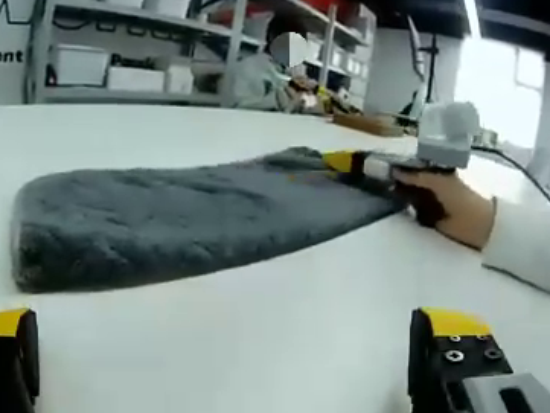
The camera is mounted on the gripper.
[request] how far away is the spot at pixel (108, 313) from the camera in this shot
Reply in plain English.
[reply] The camera is 0.14 metres from the spot at pixel (108, 313).
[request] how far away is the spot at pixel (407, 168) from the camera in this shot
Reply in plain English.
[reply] The camera is 0.36 metres from the spot at pixel (407, 168).
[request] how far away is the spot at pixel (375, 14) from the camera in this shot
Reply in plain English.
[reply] The camera is 5.14 metres from the spot at pixel (375, 14).
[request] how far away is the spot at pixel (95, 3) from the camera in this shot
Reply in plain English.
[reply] The camera is 1.42 metres from the spot at pixel (95, 3).
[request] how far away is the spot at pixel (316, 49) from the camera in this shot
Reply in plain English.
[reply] The camera is 3.39 metres from the spot at pixel (316, 49).
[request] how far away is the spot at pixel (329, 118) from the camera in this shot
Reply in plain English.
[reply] The camera is 1.56 metres from the spot at pixel (329, 118).
